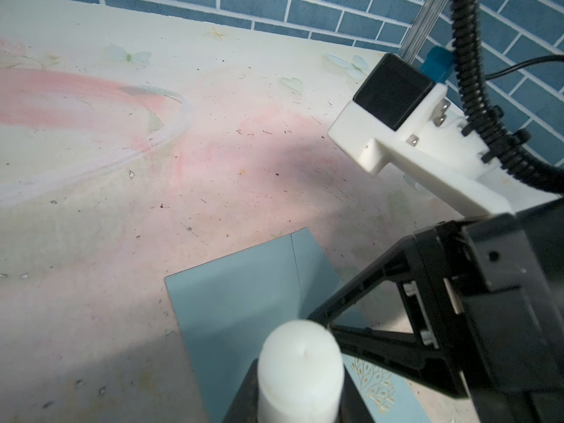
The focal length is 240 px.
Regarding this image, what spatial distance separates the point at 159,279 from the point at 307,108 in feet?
0.874

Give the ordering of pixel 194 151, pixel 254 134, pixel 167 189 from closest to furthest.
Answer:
pixel 167 189 → pixel 194 151 → pixel 254 134

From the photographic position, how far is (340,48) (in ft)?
1.636

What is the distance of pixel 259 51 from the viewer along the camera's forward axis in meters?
0.386

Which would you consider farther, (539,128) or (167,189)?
(539,128)

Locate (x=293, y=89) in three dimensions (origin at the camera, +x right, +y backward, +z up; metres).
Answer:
(0.018, -0.347, 0.158)

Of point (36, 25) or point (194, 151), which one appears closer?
point (194, 151)

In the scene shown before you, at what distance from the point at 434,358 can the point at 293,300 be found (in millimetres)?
89

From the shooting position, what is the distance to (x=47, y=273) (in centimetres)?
13.8

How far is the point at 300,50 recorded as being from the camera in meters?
0.433

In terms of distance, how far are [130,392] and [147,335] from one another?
2.5cm

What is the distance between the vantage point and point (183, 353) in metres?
0.128

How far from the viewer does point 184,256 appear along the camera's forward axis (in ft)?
0.532

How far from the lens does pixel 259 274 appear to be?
0.545ft

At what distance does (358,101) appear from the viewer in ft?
0.407

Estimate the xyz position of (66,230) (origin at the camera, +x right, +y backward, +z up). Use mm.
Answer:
(-133, -155, -12)

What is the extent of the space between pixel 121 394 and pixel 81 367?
0.078 feet
